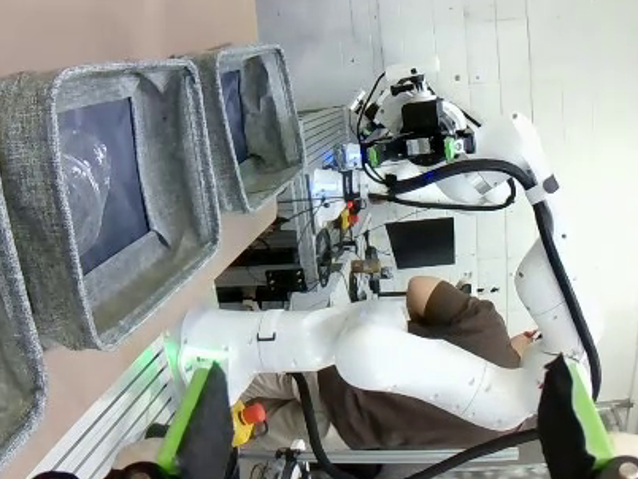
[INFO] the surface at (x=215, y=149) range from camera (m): 0.72
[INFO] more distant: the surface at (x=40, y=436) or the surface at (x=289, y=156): surface at (x=289, y=156)
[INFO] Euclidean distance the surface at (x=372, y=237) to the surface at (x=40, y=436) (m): 2.55
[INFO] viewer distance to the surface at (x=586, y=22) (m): 3.18
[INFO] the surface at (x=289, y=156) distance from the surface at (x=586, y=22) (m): 3.04
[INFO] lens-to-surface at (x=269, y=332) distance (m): 0.97
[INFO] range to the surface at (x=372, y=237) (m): 2.93
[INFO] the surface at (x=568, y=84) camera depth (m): 3.32
